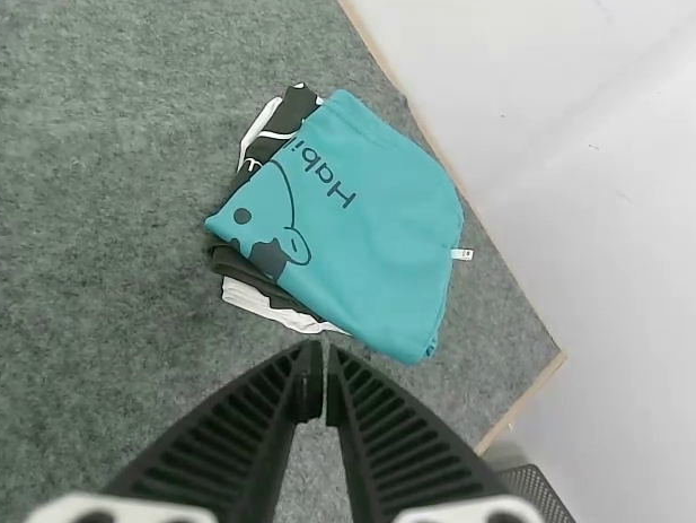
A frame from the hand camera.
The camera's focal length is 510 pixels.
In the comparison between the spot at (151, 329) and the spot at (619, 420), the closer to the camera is the spot at (151, 329).
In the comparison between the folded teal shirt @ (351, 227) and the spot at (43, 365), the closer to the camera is the spot at (43, 365).
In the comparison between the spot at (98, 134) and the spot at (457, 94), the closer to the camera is the spot at (98, 134).
